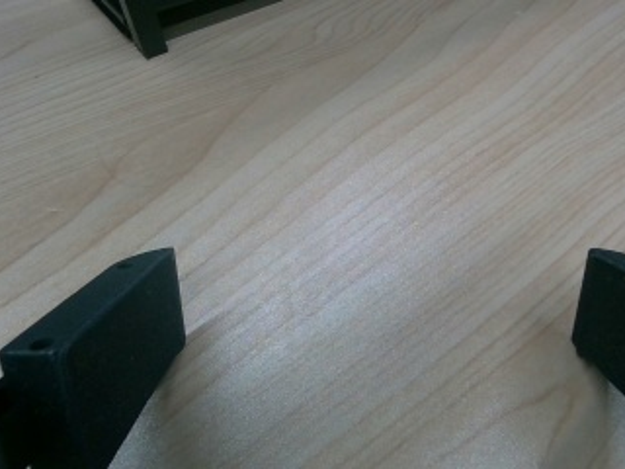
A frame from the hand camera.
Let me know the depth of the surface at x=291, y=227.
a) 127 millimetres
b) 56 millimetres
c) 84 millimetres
a
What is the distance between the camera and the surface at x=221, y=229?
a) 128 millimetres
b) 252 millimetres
a
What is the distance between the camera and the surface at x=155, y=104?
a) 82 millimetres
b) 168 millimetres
b
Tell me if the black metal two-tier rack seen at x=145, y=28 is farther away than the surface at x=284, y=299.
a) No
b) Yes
b
